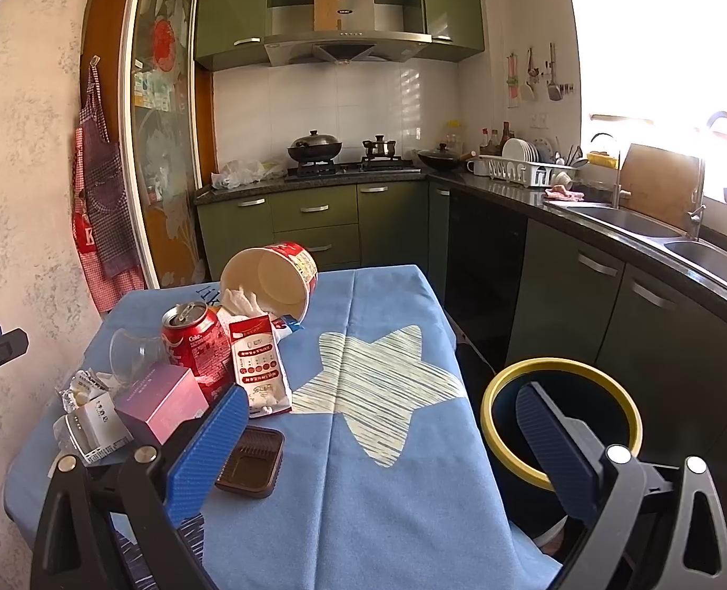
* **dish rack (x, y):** (530,170)
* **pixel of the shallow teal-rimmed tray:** not in frame
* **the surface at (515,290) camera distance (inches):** 41
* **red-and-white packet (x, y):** (259,365)
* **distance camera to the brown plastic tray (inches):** 10
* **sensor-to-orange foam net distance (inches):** not found
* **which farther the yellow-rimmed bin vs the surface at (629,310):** surface at (629,310)
